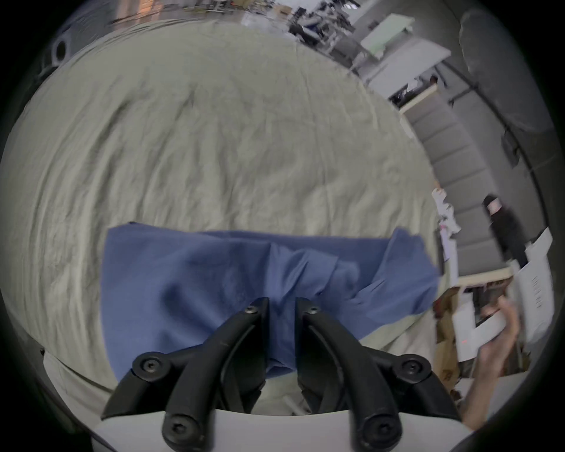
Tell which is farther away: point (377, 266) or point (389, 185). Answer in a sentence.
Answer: Ranking point (377, 266) and point (389, 185) by depth, the farther comes out as point (389, 185).
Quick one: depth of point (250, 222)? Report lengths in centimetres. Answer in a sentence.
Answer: The z-distance from the camera to point (250, 222) is 16.1 cm.
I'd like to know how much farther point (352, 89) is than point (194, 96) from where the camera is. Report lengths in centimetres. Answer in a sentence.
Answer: The front-to-back separation from point (194, 96) back to point (352, 89) is 27.6 cm.
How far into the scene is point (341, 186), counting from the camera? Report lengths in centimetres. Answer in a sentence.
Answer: Point (341, 186) appears at a camera distance of 23.3 cm.
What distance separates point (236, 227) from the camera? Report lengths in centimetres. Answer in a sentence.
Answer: In camera coordinates, point (236, 227) has a depth of 15.3 cm.
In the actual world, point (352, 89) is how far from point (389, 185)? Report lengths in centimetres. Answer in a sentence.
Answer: Measured point to point, point (352, 89) and point (389, 185) are 42.8 cm apart.
